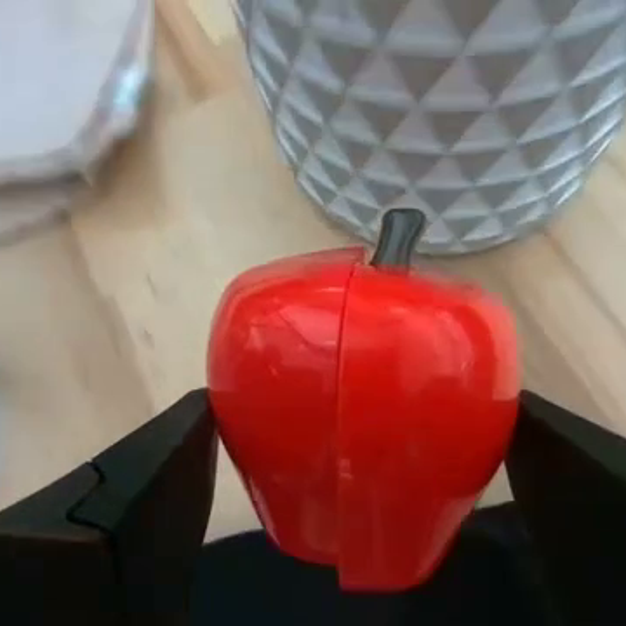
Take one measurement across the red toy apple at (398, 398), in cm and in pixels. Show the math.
True size ~ 4.8 cm
Endpoints: (236, 467), (515, 350)
Size in pixels = sqrt((515 - 236)**2 + (467 - 350)**2) = 303 px
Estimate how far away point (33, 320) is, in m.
0.226
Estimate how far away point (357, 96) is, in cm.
13.9
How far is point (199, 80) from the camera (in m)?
0.257
